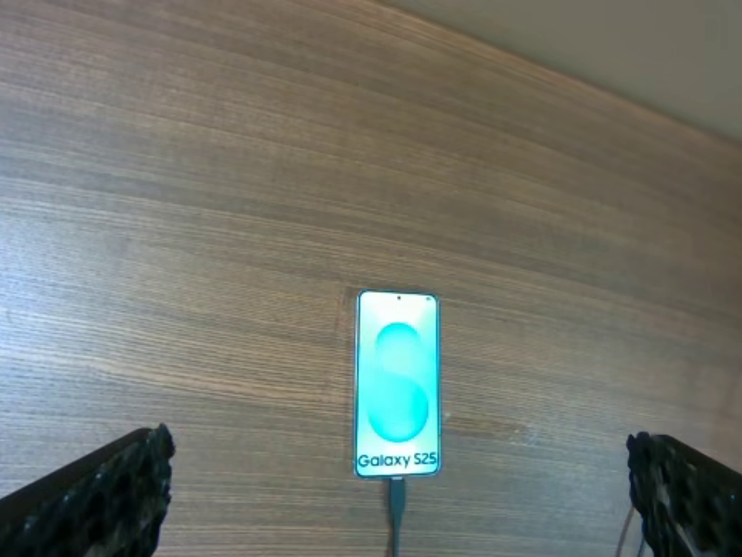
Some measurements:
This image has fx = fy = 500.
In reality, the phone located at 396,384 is 6.9 cm wide.
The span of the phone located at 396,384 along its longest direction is 14.4 cm.
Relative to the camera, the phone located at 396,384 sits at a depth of 40.3 cm.
